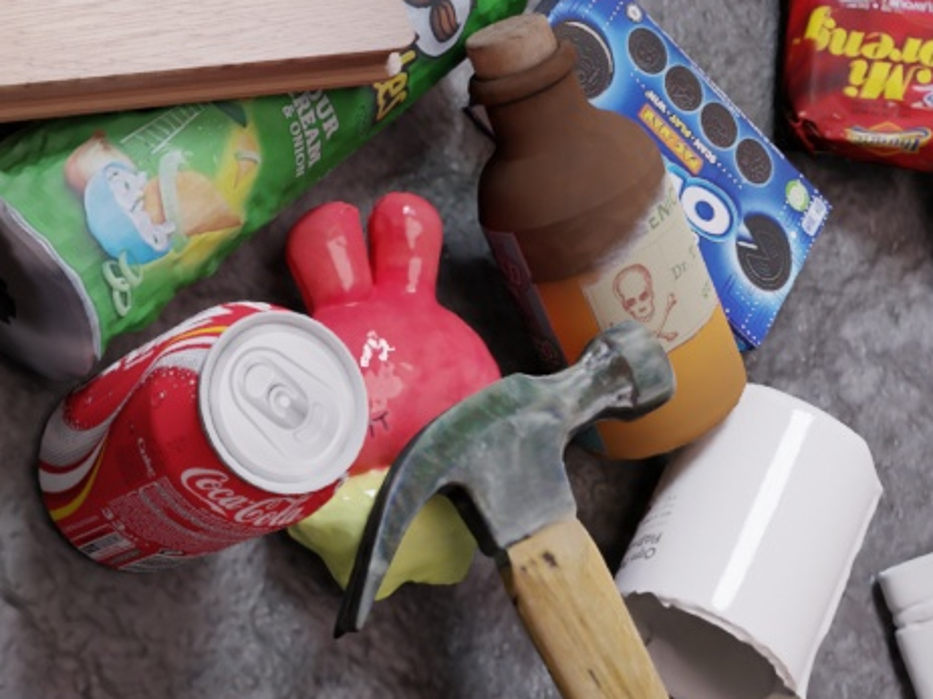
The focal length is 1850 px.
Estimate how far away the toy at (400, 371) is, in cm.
61.4
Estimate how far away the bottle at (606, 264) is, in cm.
64.6
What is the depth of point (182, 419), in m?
0.505
